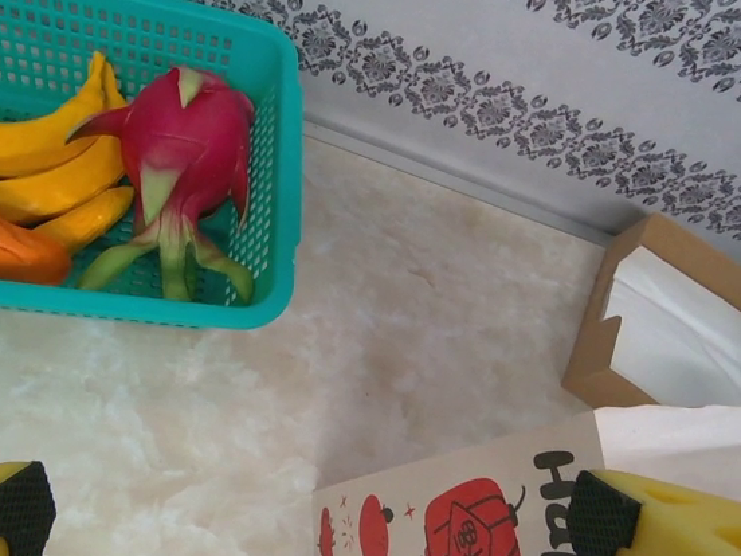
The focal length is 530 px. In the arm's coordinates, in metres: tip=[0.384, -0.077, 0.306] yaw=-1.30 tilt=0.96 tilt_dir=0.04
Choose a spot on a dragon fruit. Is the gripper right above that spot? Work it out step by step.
Dragon fruit: pixel (184, 140)
Where the gripper would land: (170, 545)
Error right in the picture ~ -0.029 m (as if seen from straight overhead; perspective puts the point's pixel right of the landing spot)
Error up in the picture ~ 0.245 m
Picture right, in the arm's axes = (cos(yaw), sin(yaw)) = (cos(-1.30), sin(-1.30)) = (0.267, -0.964)
Picture up, in the arm's axes = (-sin(yaw), cos(yaw)) = (0.964, 0.267)
Move = error right * picture right + error up * picture up = -0.029 * (0.267, -0.964) + 0.245 * (0.964, 0.267) = (0.228, 0.093) m
Goal = tip + move = (0.384, -0.077) + (0.228, 0.093) = (0.612, 0.016) m
Distance to move = sqrt(0.228**2 + 0.093**2) = 0.246 m
Lined up (within 0.02 m)? 0.246 >= 0.02, so no
